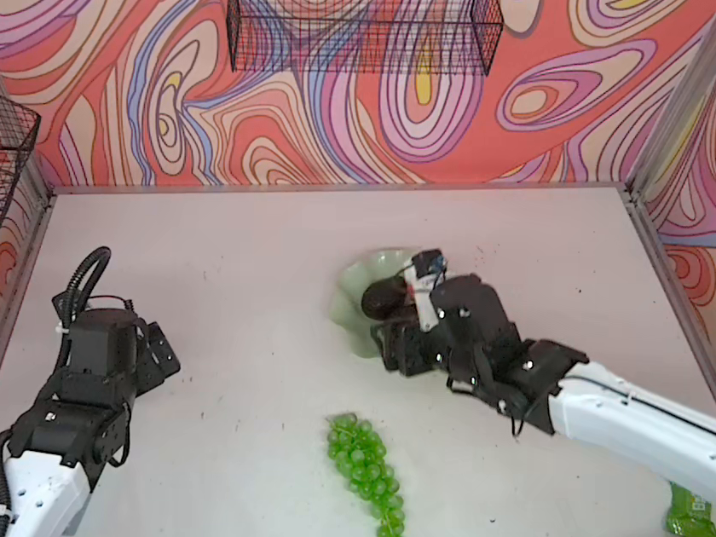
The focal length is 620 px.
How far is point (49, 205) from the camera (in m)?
1.23
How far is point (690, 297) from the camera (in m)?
1.13
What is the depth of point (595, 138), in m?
1.21
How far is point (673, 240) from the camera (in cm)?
119.6
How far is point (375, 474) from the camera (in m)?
0.83
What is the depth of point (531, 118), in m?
1.17
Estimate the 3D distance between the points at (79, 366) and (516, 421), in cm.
42.1
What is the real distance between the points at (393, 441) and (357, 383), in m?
0.10
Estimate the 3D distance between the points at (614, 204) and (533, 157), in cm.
18.5
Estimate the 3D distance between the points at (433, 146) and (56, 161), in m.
0.73
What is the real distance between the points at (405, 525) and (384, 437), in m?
0.12
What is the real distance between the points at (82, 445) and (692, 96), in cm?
112.1
